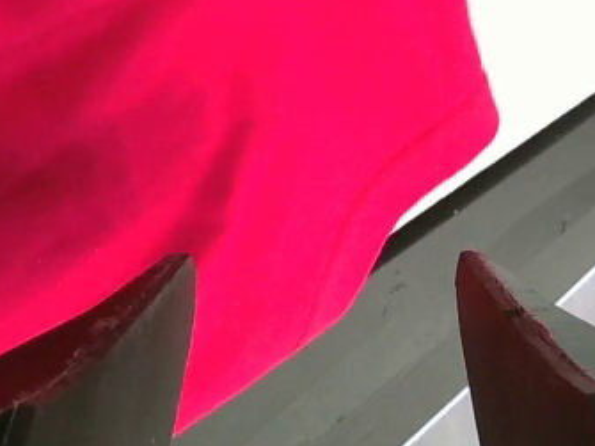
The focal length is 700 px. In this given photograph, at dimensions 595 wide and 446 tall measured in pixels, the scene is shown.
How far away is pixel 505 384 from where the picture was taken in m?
0.111

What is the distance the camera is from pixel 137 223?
15.9 centimetres

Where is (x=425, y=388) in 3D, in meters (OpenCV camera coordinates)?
(0.058, 0.075, 0.317)

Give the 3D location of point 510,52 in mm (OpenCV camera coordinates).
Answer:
(77, -62, 244)

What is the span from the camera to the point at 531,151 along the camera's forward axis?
290mm

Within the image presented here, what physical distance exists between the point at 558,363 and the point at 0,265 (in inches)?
4.17

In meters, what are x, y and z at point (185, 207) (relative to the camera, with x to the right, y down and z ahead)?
(-0.027, -0.004, 0.167)

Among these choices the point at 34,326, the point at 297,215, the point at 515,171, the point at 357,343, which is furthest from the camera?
the point at 515,171

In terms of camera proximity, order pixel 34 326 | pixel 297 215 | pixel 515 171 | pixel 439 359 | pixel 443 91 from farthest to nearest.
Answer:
pixel 439 359, pixel 515 171, pixel 443 91, pixel 297 215, pixel 34 326

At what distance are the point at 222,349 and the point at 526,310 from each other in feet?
0.352

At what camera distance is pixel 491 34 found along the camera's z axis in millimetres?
231

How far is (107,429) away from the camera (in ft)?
0.314

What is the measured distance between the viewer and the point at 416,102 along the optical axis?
20.7cm

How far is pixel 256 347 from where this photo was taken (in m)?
0.203

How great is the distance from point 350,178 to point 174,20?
77 mm

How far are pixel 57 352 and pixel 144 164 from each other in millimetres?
68

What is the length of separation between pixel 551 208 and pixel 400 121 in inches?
5.95

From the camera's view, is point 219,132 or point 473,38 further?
point 473,38

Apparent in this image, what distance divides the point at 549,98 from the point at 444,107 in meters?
0.089

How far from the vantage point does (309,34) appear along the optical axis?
0.172m

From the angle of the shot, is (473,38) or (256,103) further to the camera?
(473,38)

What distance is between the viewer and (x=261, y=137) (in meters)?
0.173

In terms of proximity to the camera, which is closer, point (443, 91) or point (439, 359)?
point (443, 91)
